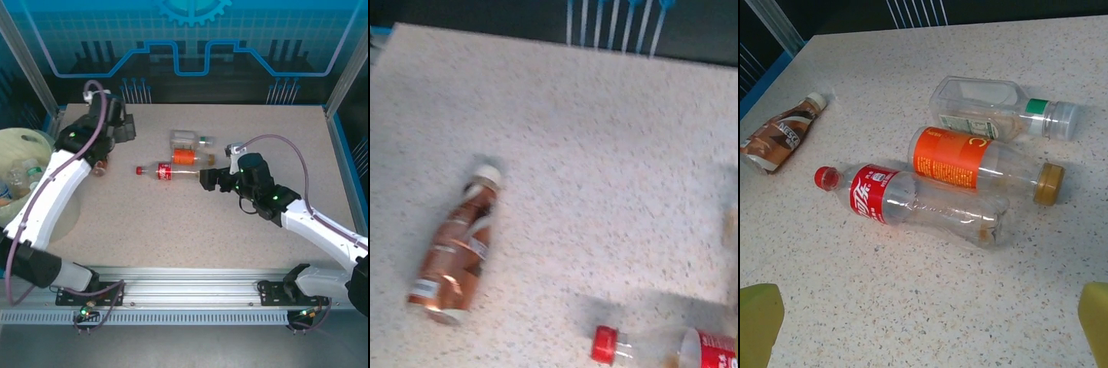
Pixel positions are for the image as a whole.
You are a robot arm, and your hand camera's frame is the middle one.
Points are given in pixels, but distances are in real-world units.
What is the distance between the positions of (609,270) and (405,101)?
0.328 m

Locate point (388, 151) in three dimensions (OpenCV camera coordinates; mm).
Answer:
(-200, -39, 470)

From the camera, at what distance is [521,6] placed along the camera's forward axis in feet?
1.649

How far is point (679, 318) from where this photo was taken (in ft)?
1.266

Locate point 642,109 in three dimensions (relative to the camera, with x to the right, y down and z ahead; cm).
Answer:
(10.8, -9.1, 49.3)

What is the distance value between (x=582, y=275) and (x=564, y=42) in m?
0.314

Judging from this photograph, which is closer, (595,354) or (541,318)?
(595,354)

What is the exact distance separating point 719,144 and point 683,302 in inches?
7.48

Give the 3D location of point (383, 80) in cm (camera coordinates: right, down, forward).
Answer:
(-22.8, -13.8, 51.9)

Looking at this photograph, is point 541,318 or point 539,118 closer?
point 541,318

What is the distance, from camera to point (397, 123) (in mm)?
488

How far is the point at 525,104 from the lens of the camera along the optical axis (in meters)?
0.499

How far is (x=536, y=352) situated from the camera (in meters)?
0.372

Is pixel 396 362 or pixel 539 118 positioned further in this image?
pixel 539 118

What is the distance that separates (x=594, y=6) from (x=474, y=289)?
354 mm

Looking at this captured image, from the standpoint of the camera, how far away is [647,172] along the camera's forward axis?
0.455 meters

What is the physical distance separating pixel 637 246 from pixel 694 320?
0.086 meters

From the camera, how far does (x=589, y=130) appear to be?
480mm

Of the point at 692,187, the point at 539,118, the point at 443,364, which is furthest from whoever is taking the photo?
the point at 539,118

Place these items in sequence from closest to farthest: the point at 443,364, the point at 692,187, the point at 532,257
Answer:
the point at 443,364
the point at 532,257
the point at 692,187

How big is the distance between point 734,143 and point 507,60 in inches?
11.87

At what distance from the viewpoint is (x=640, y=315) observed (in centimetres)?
38.7

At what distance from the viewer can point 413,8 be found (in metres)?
0.539
